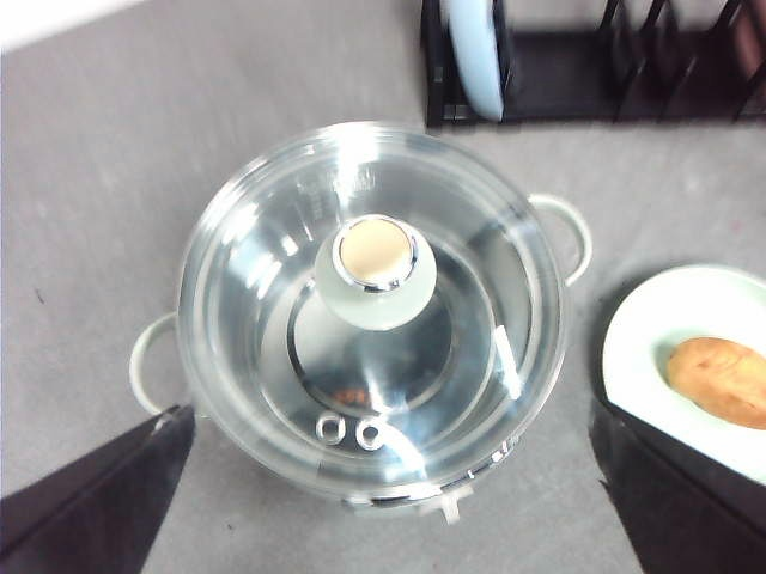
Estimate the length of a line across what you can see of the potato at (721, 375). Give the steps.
Real size: about 6.2 cm
Opposite edges: (709, 414), (733, 342)
Size in pixels = sqrt((733 - 709)^2 + (414 - 342)^2) = 76 px
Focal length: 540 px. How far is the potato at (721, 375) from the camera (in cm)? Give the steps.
Depth = focal length * real size / size in pixels = 540 * 6.2 / 76 = 44.1 cm
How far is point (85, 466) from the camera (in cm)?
9.7
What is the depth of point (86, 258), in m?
0.500
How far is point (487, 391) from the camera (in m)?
0.386
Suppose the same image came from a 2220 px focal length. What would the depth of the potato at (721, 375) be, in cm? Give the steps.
Depth = focal length * real size / size in pixels = 2220 * 6.2 / 76 = 181.1 cm
